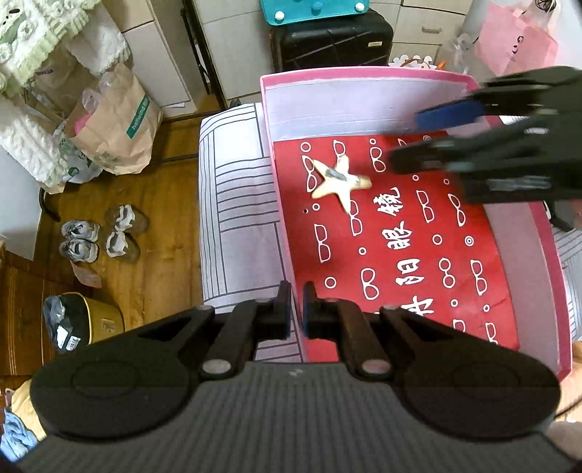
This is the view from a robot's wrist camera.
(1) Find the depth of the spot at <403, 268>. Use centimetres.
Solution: Somewhere near 22.4 centimetres.
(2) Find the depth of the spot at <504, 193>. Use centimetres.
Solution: Somewhere near 8.0 centimetres.
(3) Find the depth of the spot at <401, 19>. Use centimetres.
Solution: Somewhere near 73.9 centimetres.
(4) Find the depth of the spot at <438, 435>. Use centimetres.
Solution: Somewhere near 3.4 centimetres.
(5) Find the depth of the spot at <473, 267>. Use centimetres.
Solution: Somewhere near 21.7 centimetres.
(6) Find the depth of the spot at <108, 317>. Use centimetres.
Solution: Somewhere near 70.4 centimetres.
